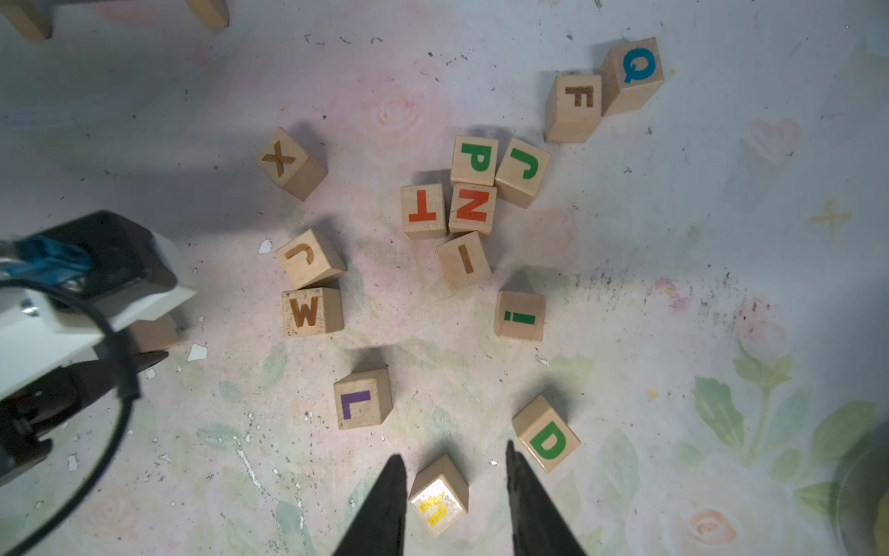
Fingertips to the yellow-lettered cube seen at column 438, row 496: how far, in centimeters? Leave out the unit.
13.5
